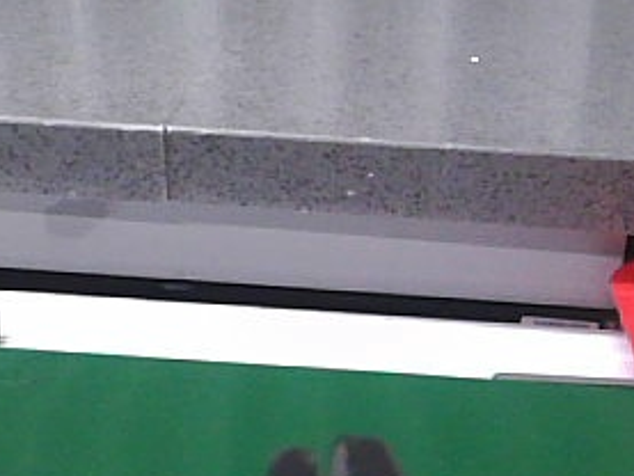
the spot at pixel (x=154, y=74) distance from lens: 62 centimetres.
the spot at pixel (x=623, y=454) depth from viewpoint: 35 centimetres.
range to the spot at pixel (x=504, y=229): 56 centimetres.
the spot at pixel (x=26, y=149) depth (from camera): 55 centimetres.
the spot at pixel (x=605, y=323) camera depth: 57 centimetres.
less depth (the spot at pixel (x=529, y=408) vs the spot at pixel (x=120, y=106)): The spot at pixel (x=529, y=408).
